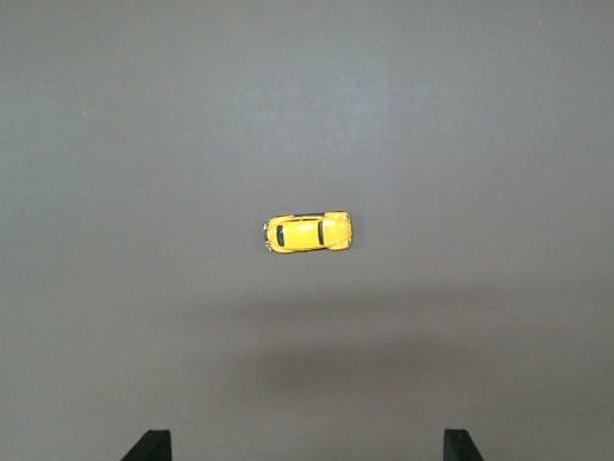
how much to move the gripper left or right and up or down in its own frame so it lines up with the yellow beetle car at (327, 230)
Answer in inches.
0.1 left and 2.6 up

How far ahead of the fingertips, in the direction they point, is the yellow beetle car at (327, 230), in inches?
16.2

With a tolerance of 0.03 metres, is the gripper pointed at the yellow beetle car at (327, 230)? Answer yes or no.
no

